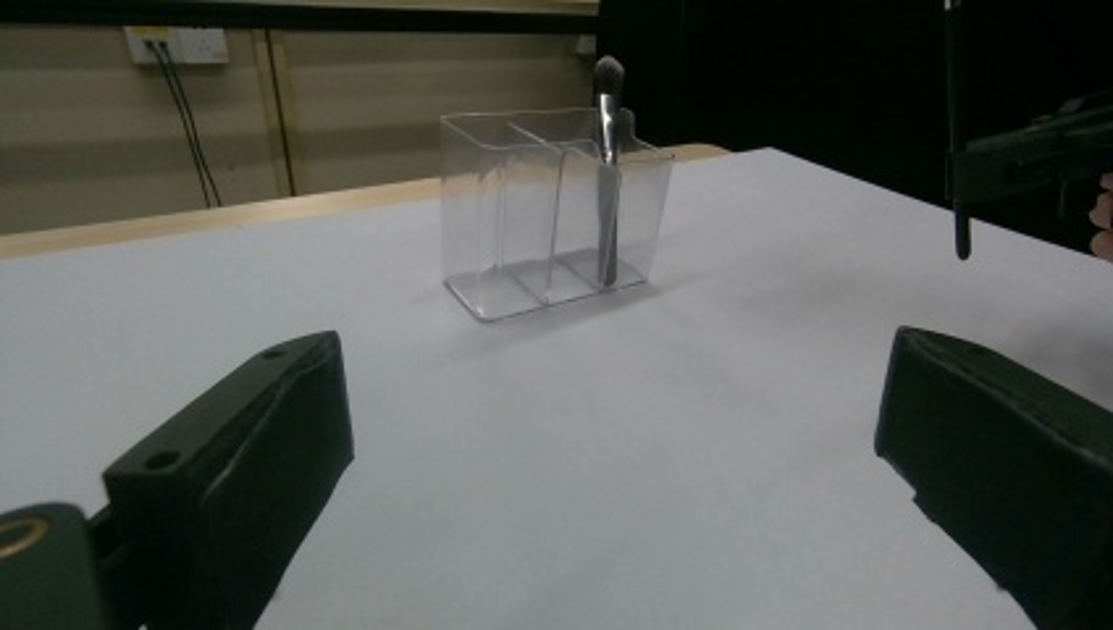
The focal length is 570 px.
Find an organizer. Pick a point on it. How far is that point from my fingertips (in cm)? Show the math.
Where the fingertips would meet: pixel (605, 353), depth ≈ 11.4 cm
Organizer: pixel (531, 190), depth ≈ 29.1 cm
Forward = object depth - fingertip depth = 29.1 - 11.4 = 17.7 cm
Right of the fingertips ≈ -2.3 cm
Down from the fingertips ≈ -7.1 cm
Total distance = √(forward² + right² + down²) = √(17.7² + (-2.3)² + (-7.1)²) = 19.2 cm
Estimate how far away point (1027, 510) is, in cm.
6.6
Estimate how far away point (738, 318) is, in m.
0.354
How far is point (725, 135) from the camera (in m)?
1.396
